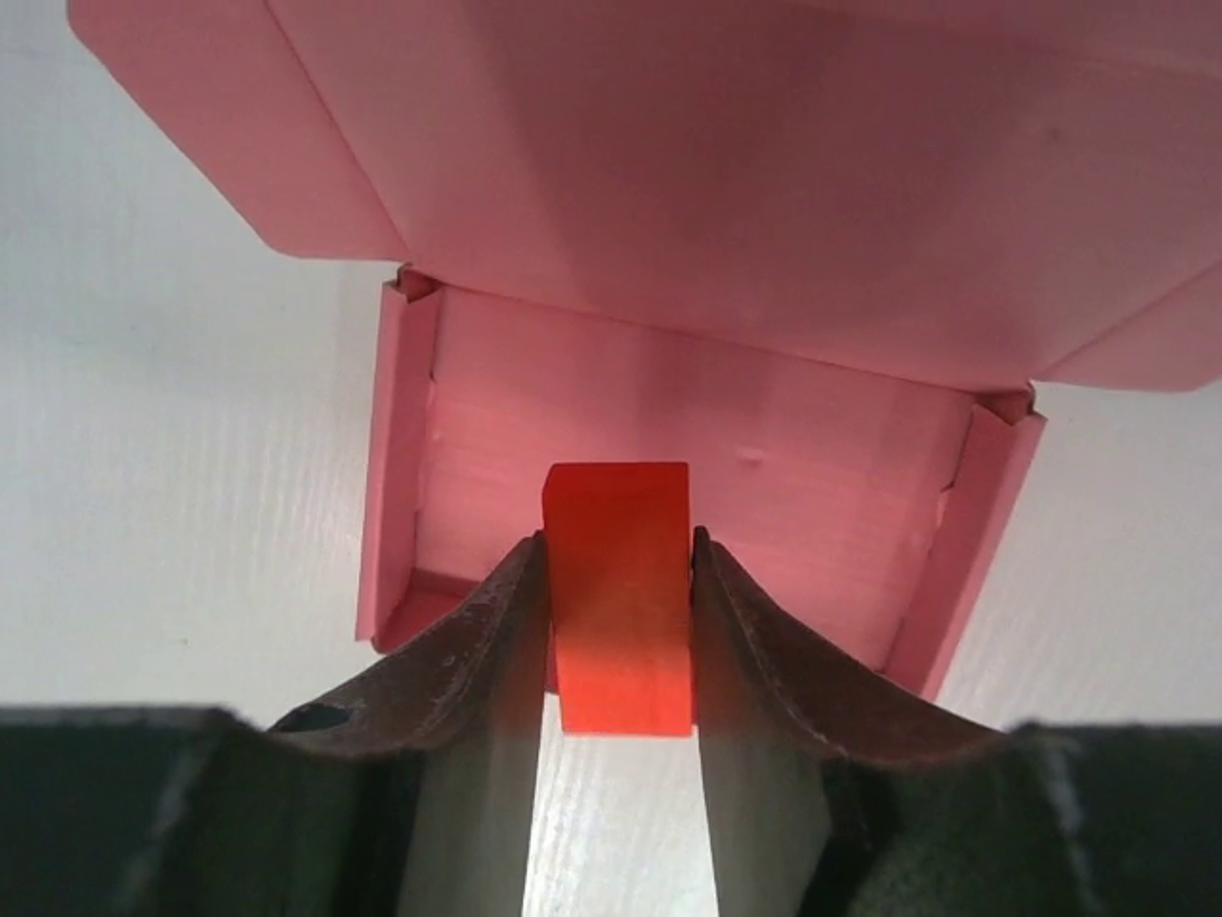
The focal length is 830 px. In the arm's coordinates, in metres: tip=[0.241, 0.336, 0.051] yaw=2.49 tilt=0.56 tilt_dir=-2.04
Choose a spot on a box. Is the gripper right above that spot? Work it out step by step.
Box: pixel (671, 432)
Where the gripper would land: (620, 552)
Gap right in the image ≈ 0.006 m
Gap up in the image ≈ 0.010 m
Image right, in the arm's axes = (cos(yaw), sin(yaw)) = (cos(2.49), sin(2.49)) = (-0.795, 0.606)
Image up, in the arm's axes = (-sin(yaw), cos(yaw)) = (-0.606, -0.795)
Move = gap right · image right + gap up · image up = 0.006 · (-0.795, 0.606) + 0.010 · (-0.606, -0.795) = (-0.011, -0.004) m
New position = tip + move = (0.241, 0.336) + (-0.011, -0.004) = (0.230, 0.332) m
Length of the move = √((-0.011)² + (-0.004)²) = 0.012 m
Lined up (within 0.02 m)? 0.012 < 0.02, so yes
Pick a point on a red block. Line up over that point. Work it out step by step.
Red block: pixel (621, 629)
Where the gripper would land: (620, 552)
Gap right in the image ≈ 0.002 m
Gap up in the image ≈ -0.007 m
Image right, in the arm's axes = (cos(yaw), sin(yaw)) = (cos(2.49), sin(2.49)) = (-0.795, 0.606)
Image up, in the arm's axes = (-sin(yaw), cos(yaw)) = (-0.606, -0.795)
Move = gap right · image right + gap up · image up = 0.002 · (-0.795, 0.606) + (-0.007) · (-0.606, -0.795) = (0.003, 0.007) m
New position = tip + move = (0.241, 0.336) + (0.003, 0.007) = (0.244, 0.343) m
Length of the move = √(0.003² + 0.007²) = 0.008 m
Lined up already (within 0.02 m)? 0.008 < 0.02, so yes
